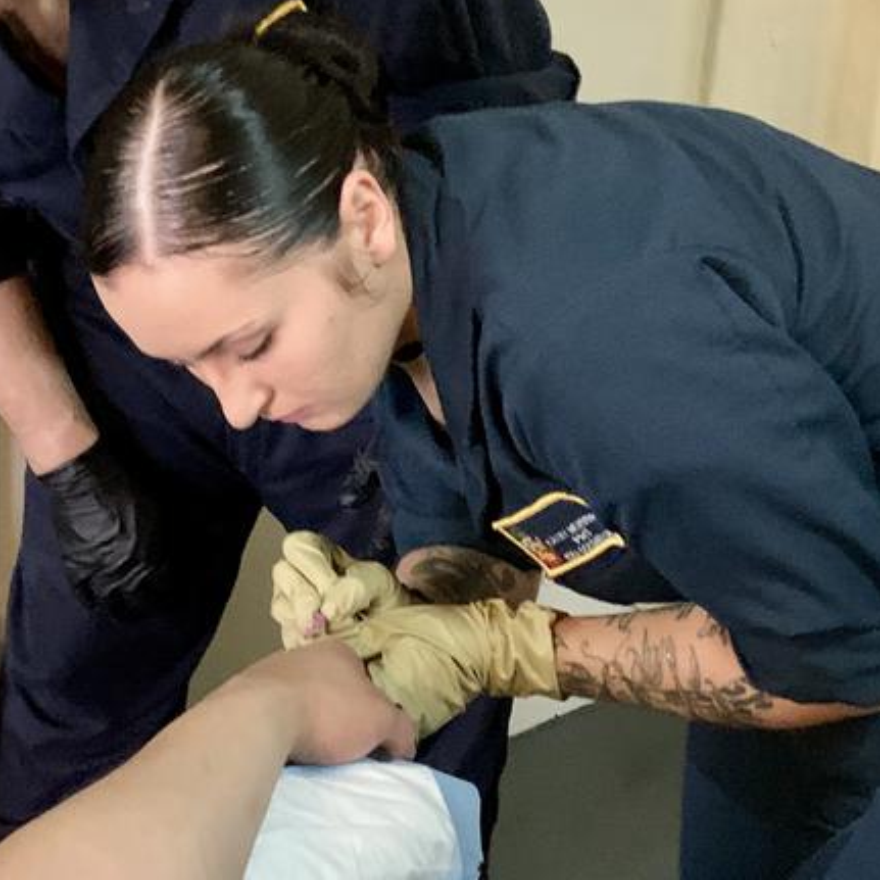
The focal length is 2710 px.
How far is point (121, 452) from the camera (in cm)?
249.3
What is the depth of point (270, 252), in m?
1.811
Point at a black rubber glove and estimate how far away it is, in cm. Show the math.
Pixel: (109, 533)
Edge pixels: (78, 456), (139, 615)
Size in pixels = sqrt((139 - 78)^2 + (615 - 456)^2) = 170 px
Physical size: about 15.4 cm
Distance = focal length * physical size / size in pixels = 2710 * 15.4 / 170 = 245.5 cm
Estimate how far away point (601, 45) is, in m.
2.902
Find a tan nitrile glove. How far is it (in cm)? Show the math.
Pixel: (458, 656)
Edge pixels: (350, 648), (554, 650)
Size in pixels = sqrt((554 - 350)^2 + (650 - 648)^2) = 204 px
Physical size: about 15.1 cm
Distance = focal length * physical size / size in pixels = 2710 * 15.1 / 204 = 200.6 cm
